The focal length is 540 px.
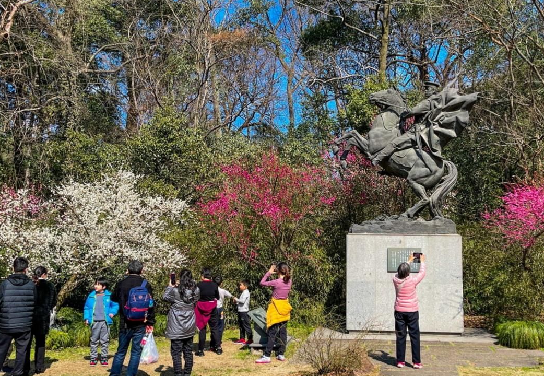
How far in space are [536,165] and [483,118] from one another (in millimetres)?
4028

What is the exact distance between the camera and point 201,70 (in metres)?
22.4

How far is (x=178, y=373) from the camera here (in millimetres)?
6454

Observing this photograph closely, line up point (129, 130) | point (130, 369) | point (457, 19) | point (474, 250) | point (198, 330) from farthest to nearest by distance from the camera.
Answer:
1. point (129, 130)
2. point (457, 19)
3. point (474, 250)
4. point (198, 330)
5. point (130, 369)

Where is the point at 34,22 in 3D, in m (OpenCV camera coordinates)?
(-7.18, -5.00, 16.17)

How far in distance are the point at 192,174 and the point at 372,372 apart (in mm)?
10264

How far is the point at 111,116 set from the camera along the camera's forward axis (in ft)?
72.9

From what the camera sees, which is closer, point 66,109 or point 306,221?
point 306,221

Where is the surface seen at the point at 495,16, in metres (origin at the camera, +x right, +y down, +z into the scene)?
(6.10, -4.66, 15.02)

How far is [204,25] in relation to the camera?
70.7 feet

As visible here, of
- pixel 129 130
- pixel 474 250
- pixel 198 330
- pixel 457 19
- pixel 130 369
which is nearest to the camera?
pixel 130 369

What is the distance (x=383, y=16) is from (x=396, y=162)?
13603 millimetres

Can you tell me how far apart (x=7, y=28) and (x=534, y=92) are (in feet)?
47.8

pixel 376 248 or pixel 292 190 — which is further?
pixel 292 190

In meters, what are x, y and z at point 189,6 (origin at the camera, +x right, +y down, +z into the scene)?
(-3.30, -7.23, 21.47)

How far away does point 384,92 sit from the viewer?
33.6 feet

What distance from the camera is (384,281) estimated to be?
30.9 ft

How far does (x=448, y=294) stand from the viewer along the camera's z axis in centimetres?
926

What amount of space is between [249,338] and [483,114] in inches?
500

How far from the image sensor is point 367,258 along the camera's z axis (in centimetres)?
954

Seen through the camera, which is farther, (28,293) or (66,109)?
(66,109)

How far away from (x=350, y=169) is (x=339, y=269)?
334cm

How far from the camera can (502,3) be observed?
16.6 meters
